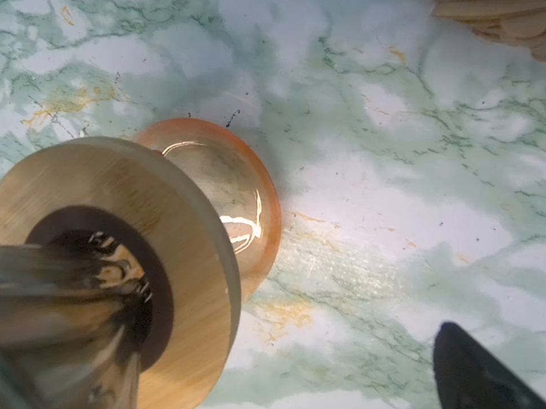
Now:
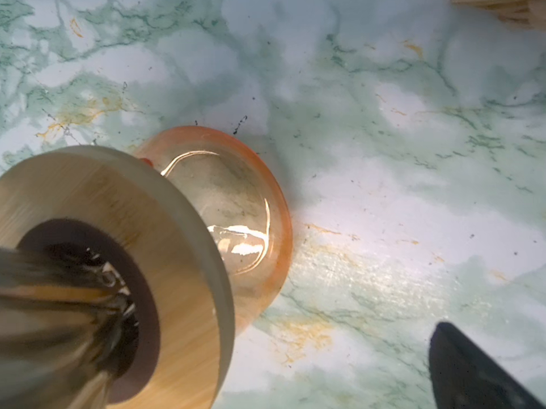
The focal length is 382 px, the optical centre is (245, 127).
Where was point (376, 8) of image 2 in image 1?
[365, 15]
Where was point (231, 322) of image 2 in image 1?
[239, 301]
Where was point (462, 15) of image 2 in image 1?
[442, 27]
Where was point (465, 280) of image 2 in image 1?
[434, 263]
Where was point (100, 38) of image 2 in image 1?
[93, 28]
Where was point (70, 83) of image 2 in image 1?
[59, 71]
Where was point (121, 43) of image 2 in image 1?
[114, 33]
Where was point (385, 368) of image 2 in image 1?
[360, 343]
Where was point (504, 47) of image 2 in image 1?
[477, 57]
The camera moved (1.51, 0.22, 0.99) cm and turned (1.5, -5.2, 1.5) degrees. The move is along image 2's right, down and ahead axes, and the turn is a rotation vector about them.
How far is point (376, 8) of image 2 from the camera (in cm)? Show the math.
Same point in image 1: (365, 15)
Lens distortion: small, but non-square pixels can throw off triangulation
Estimated depth ≈ 17.1 cm
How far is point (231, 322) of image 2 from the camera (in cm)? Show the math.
Same point in image 1: (239, 301)
Lens distortion: small, but non-square pixels can throw off triangulation
Estimated depth ≈ 11.4 cm
